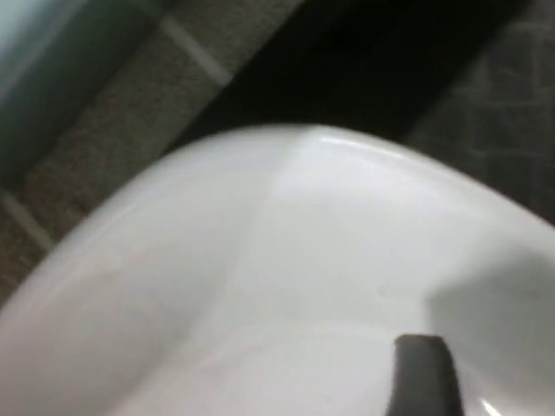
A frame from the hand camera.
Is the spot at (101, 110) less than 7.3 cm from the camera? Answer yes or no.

no

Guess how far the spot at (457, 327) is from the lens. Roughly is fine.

12 cm

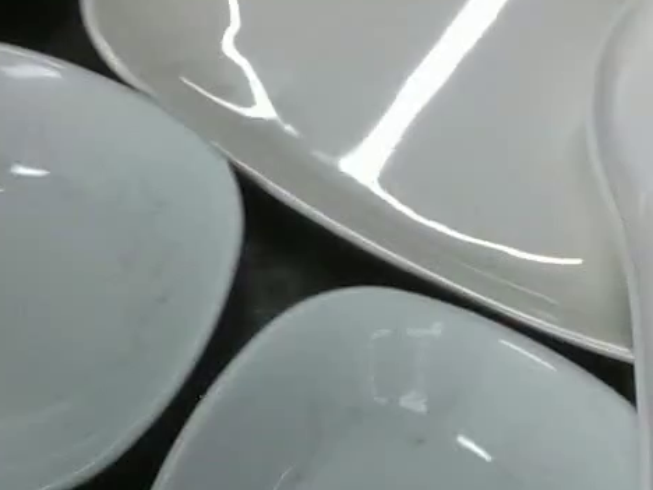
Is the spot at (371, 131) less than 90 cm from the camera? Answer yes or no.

yes

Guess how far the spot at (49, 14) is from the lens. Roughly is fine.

40 cm

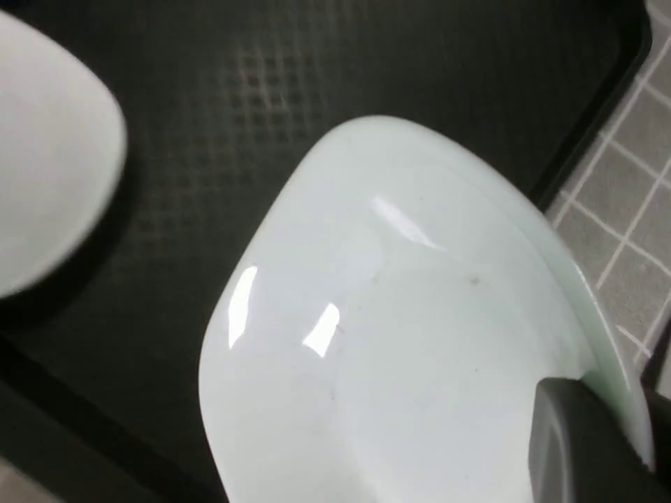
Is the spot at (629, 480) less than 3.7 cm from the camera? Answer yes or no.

no

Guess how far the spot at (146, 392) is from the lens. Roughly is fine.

30 cm

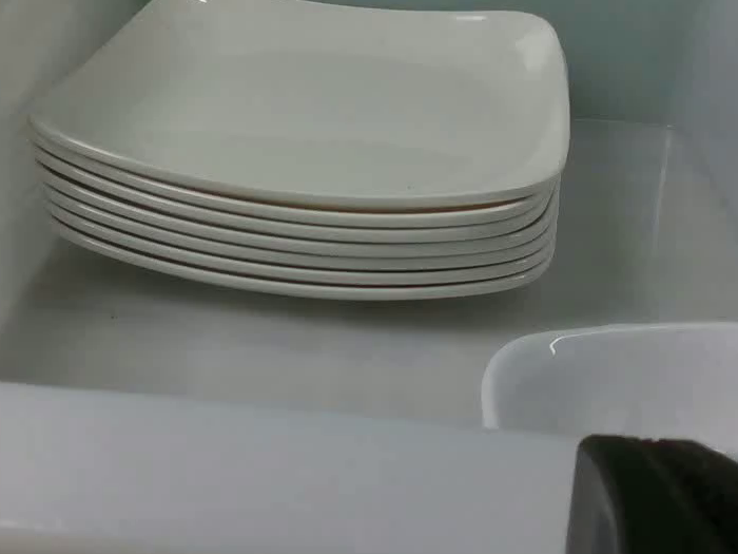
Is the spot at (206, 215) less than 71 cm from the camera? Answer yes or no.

yes

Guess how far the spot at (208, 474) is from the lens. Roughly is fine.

14 cm

